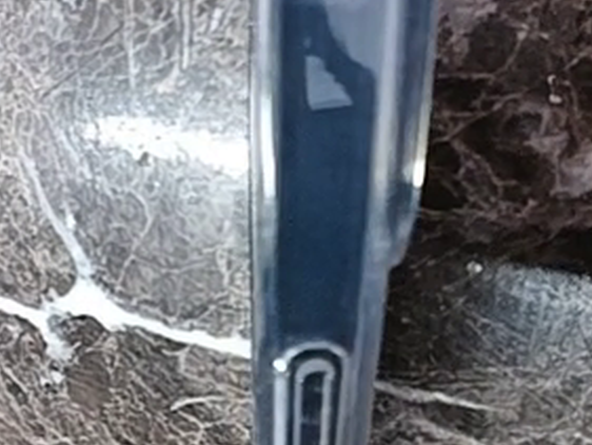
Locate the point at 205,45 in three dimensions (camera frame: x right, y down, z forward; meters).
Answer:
(-0.018, -0.034, 0.138)

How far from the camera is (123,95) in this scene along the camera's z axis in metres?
0.152

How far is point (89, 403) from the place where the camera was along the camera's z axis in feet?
0.668

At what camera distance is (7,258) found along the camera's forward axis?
19.3 centimetres

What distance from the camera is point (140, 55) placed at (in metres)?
0.145

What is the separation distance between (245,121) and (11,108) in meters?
0.066

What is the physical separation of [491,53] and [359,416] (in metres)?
0.074

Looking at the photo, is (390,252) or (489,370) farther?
(489,370)

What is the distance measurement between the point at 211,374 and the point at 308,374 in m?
0.120

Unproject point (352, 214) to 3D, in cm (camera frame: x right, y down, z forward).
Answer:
(0.4, -0.1, 5.3)

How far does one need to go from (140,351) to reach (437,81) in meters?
0.107

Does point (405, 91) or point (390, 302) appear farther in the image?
point (390, 302)

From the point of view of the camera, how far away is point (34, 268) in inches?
7.41

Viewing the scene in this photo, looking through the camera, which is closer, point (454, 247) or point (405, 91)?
point (405, 91)

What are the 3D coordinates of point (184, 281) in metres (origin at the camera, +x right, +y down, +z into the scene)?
(-0.026, 0.014, 0.166)

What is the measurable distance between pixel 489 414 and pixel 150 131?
0.308 feet

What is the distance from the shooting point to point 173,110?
0.147m

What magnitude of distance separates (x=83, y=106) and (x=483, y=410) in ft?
0.361

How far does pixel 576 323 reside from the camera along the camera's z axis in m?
0.129

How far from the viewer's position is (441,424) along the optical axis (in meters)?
0.152

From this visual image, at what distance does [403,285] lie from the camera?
14.2cm
